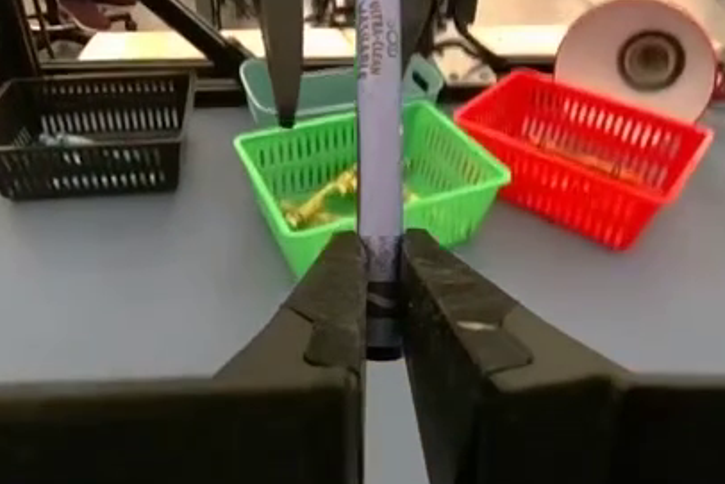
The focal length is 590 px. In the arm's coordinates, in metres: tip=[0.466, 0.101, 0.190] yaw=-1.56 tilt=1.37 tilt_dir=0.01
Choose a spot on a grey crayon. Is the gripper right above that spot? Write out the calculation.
Grey crayon: at (372, 118)
Going straight down, the gripper lands at: (380, 266)
Gap right in the picture: about -0.002 m
Gap up in the picture: about 0.014 m
Picture right, in the arm's axes = (cos(yaw), sin(yaw)) = (cos(-1.56), sin(-1.56)) = (0.011, -1.000)
Picture up, in the arm's axes = (-sin(yaw), cos(yaw)) = (1.000, 0.011)
Move = gap right * picture right + gap up * picture up = -0.002 * (0.011, -1.000) + 0.014 * (1.000, 0.011) = (0.014, 0.002) m
New position = tip + move = (0.466, 0.101) + (0.014, 0.002) = (0.480, 0.103) m
Length of the move = sqrt(0.014^2 + 0.002^2) = 0.014 m
Lined up (within 0.02 m)? 0.014 < 0.02, so yes
